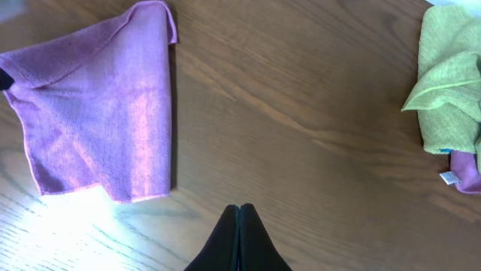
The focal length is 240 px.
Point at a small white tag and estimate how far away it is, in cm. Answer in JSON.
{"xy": [448, 176], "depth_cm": 40.1}
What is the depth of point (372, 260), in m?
0.384
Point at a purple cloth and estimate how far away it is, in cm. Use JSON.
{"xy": [87, 94], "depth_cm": 35.1}
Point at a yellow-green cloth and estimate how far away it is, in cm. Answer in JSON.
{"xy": [445, 96], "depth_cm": 37.3}
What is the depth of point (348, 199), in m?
0.390
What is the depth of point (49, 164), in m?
0.333
